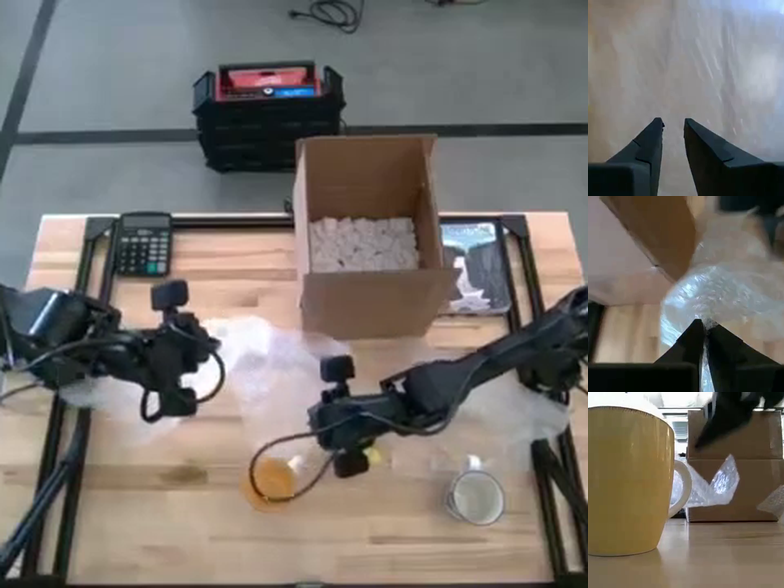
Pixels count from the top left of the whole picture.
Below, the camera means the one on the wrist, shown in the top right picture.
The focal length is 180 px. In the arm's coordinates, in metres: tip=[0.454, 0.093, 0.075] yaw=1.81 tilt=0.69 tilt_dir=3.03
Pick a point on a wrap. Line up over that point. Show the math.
Wrap: pixel (749, 65)
Spot straight below the gripper: (650, 137)
Gap right in the image ≈ 0.143 m
Gap up in the image ≈ 0.103 m
Image right, in the arm's axes = (cos(yaw), sin(yaw)) = (cos(1.81), sin(1.81)) = (-0.237, 0.972)
Image up, in the arm's axes = (-sin(yaw), cos(yaw)) = (-0.972, -0.237)
Move = gap right · image right + gap up · image up = 0.143 · (-0.237, 0.972) + 0.103 · (-0.972, -0.237) = (-0.134, 0.115) m
Target = tip + move = (0.454, 0.093) + (-0.134, 0.115) = (0.320, 0.208) m
Distance to move = √((-0.134)² + 0.115²) = 0.177 m
Lined up before the move (within 0.02 m)? 0.177 ≥ 0.02, so no
